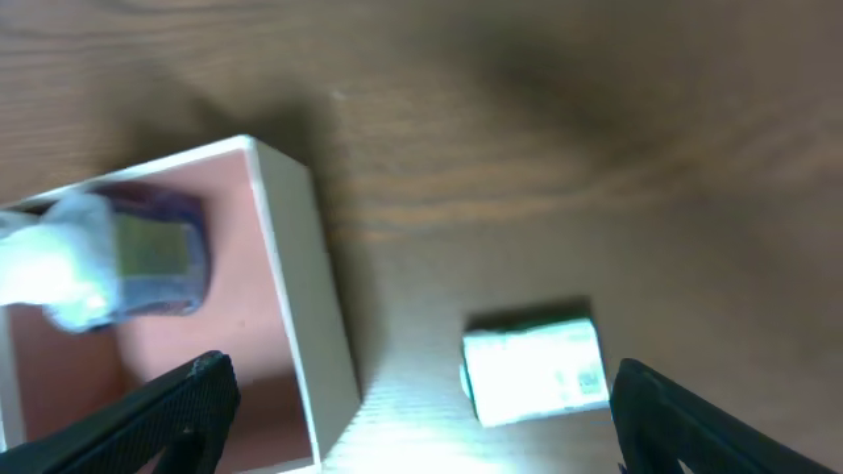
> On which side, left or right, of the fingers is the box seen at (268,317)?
left
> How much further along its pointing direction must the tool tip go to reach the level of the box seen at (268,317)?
8 in
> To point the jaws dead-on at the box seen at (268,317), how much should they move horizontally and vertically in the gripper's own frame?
5 in to the left and 5 in down
